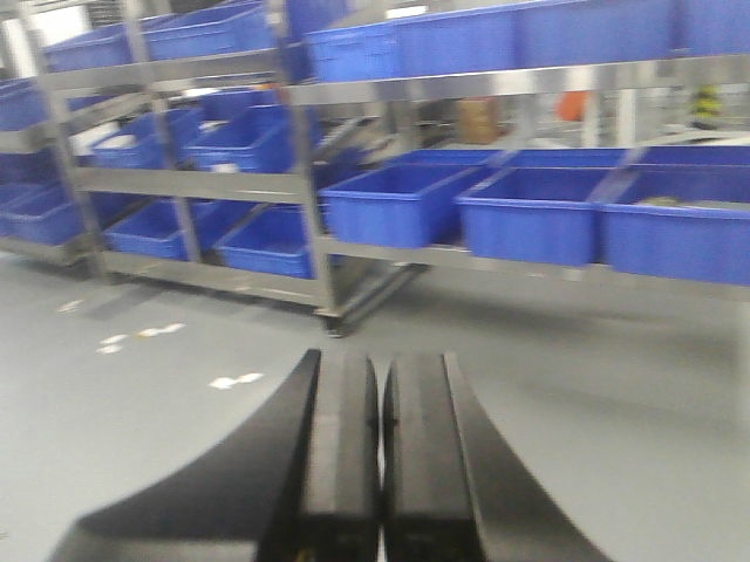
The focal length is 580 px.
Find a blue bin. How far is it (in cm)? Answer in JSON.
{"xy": [530, 213], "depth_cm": 148.4}
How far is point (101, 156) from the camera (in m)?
2.453
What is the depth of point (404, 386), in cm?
10.0
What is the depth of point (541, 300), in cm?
217.1
